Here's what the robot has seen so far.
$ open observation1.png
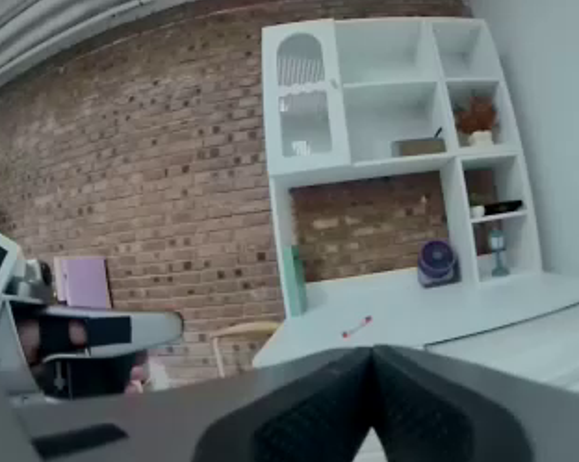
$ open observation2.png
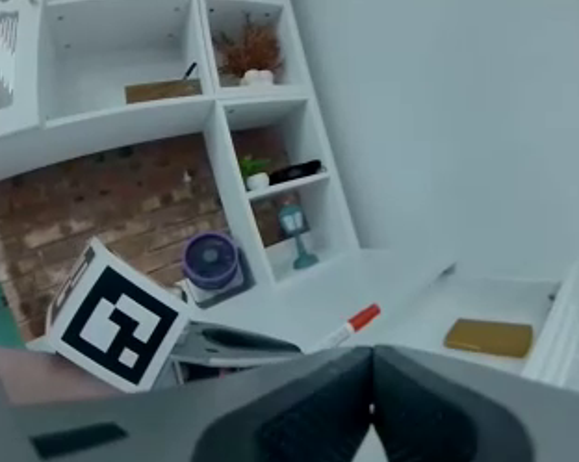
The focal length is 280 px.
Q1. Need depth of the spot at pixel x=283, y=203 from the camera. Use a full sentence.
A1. The z-distance from the camera to the spot at pixel x=283, y=203 is 106.3 centimetres.

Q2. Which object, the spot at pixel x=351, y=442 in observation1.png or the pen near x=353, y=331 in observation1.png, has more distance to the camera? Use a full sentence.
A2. Depth comparison of the spot at pixel x=351, y=442 in observation1.png and the pen near x=353, y=331 in observation1.png: the farther is the pen near x=353, y=331 in observation1.png.

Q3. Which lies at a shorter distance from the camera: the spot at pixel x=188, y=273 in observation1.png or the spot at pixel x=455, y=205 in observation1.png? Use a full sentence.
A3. The nearer to the camera, of the spot at pixel x=188, y=273 in observation1.png and the spot at pixel x=455, y=205 in observation1.png, is the spot at pixel x=455, y=205 in observation1.png.

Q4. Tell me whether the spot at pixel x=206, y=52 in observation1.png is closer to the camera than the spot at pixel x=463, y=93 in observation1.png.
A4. no

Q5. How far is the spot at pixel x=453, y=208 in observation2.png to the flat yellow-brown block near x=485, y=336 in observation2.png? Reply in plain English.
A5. Straight-line distance, the spot at pixel x=453, y=208 in observation2.png to the flat yellow-brown block near x=485, y=336 in observation2.png: 36.4 centimetres.

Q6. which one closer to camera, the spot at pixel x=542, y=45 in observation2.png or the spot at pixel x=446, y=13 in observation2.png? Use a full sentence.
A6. Depth-wise, of the spot at pixel x=542, y=45 in observation2.png and the spot at pixel x=446, y=13 in observation2.png, the nearer is the spot at pixel x=542, y=45 in observation2.png.

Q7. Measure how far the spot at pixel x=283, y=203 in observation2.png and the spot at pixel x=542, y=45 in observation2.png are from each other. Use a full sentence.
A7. The spot at pixel x=283, y=203 in observation2.png and the spot at pixel x=542, y=45 in observation2.png are 93.3 centimetres apart.

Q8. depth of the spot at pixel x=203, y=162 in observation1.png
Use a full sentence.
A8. The spot at pixel x=203, y=162 in observation1.png has a depth from the camera of 141.3 centimetres.

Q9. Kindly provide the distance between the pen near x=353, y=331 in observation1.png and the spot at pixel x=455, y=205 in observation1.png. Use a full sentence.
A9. The estimated distance from the spot at pixel x=455, y=205 in observation1.png to the pen near x=353, y=331 in observation1.png is 64.4 centimetres.

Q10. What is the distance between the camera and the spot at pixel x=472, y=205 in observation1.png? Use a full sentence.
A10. The photo places the spot at pixel x=472, y=205 in observation1.png at a depth of 90.6 centimetres.

